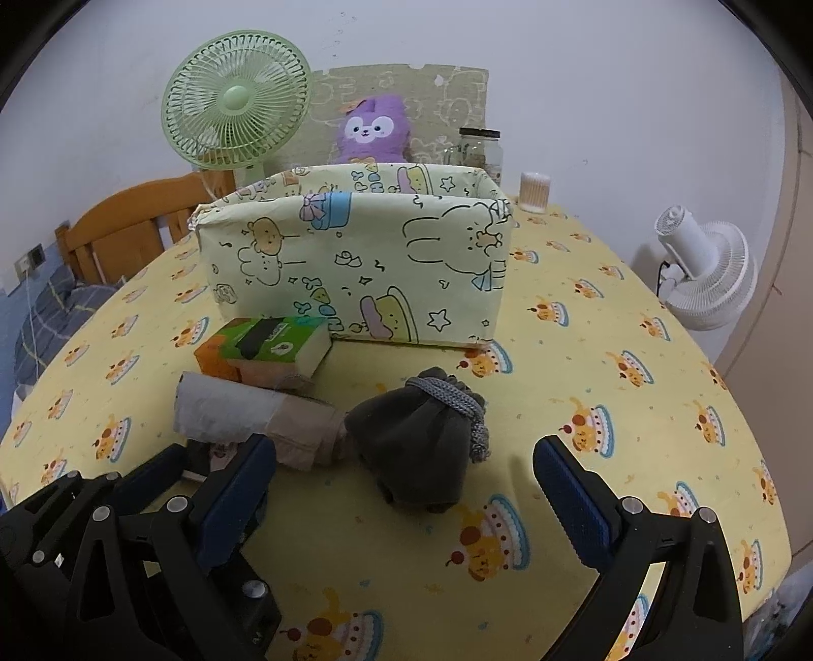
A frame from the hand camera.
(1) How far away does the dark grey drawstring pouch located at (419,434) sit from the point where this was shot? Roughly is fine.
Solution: 0.12 m
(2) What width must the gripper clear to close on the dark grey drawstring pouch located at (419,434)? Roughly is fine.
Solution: 0.05 m
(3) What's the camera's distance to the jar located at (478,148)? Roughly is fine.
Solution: 0.43 m
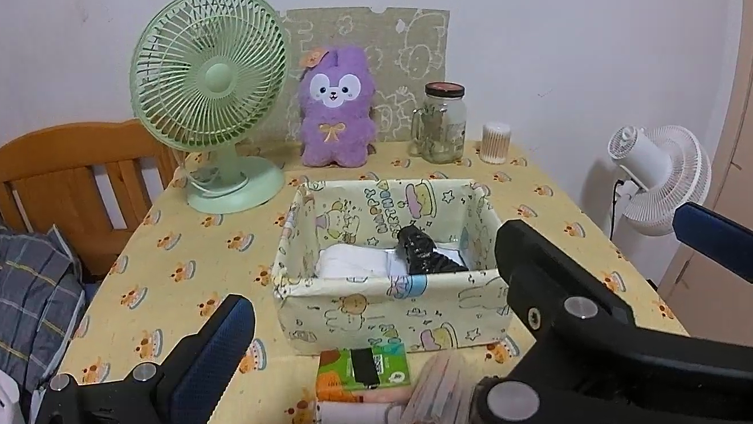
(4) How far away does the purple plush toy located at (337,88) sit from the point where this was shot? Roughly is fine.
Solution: 0.58 m
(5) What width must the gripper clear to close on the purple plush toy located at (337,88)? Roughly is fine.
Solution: 0.12 m
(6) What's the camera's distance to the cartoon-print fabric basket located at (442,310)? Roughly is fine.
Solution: 0.27 m
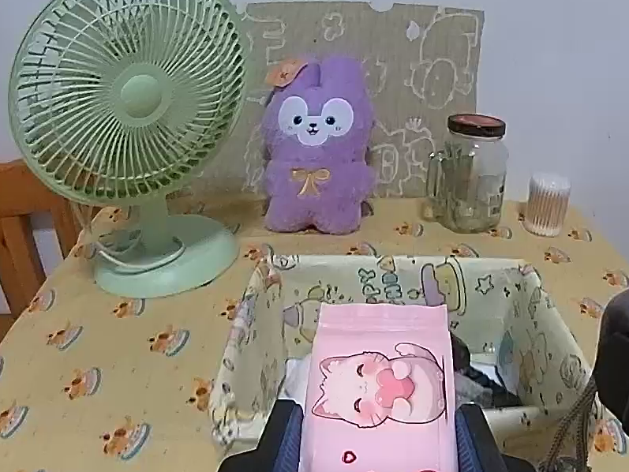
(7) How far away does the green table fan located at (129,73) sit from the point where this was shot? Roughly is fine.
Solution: 0.31 m
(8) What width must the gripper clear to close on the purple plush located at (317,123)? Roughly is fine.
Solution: 0.12 m
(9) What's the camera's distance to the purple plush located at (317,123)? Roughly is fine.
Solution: 0.55 m
